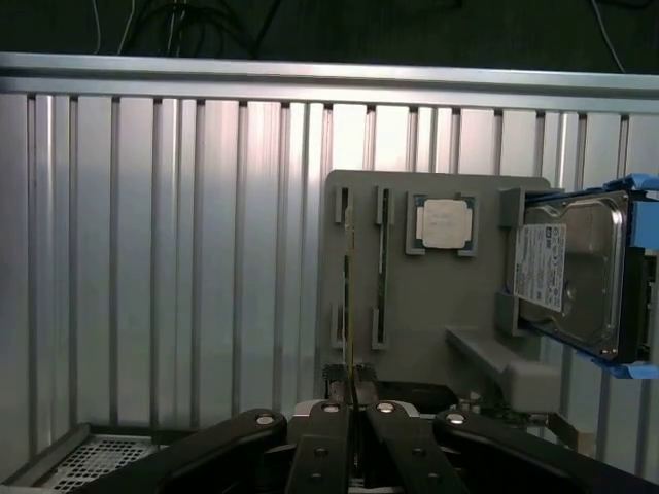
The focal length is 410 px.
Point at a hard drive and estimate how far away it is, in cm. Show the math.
Pixel: (578, 277)
Opposite edges: (577, 349), (582, 192)
Size in the image = √((582 - 577)² + (349 - 192)²) = 157 px
Actual size ≈ 10.4 cm
Distance from the camera = focal length · actual size / size in the image = 410 · 10.4 / 157 = 27.2 cm
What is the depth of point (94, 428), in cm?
38.3
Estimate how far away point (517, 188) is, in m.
0.34
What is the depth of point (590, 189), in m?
0.26
